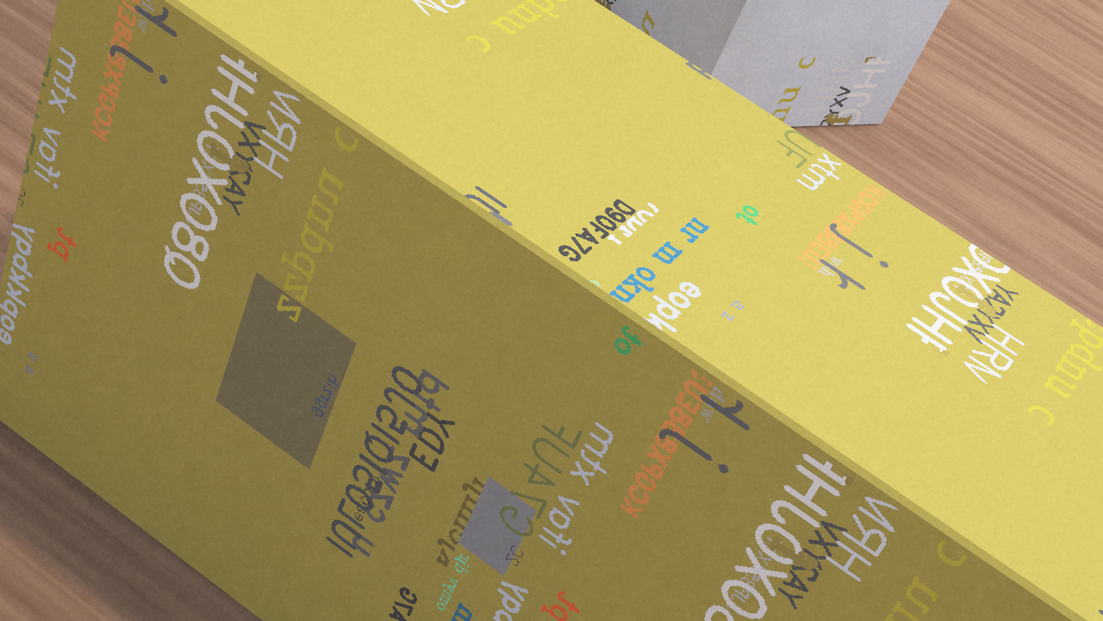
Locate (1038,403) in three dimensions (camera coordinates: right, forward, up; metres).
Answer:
(0.071, 0.283, -0.014)

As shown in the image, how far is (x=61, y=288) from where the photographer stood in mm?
326

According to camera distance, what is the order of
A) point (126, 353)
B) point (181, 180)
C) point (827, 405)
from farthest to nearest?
point (126, 353)
point (181, 180)
point (827, 405)

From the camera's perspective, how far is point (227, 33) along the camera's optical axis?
0.927 ft

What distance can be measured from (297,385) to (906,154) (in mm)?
264

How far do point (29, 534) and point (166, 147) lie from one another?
0.08 m

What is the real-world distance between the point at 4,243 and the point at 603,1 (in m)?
0.20

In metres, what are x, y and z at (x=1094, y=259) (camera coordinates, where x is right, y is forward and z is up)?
(0.146, 0.519, 0.014)

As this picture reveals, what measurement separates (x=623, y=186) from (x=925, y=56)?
0.999ft

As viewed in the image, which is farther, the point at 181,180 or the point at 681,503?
the point at 181,180

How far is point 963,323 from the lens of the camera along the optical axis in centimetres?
29.1

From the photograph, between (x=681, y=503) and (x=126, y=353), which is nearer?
(x=681, y=503)

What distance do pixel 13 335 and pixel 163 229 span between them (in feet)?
0.16

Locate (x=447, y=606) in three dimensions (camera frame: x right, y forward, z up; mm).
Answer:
(-17, 312, -48)

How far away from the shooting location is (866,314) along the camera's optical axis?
0.28 metres

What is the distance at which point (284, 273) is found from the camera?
297mm

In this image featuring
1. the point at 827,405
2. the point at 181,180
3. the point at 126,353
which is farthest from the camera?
the point at 126,353

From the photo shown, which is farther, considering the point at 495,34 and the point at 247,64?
the point at 495,34

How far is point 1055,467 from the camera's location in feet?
0.90

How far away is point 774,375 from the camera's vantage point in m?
0.27

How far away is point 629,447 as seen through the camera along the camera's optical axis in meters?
0.28

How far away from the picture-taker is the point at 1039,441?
0.28m

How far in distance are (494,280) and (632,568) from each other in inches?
1.91
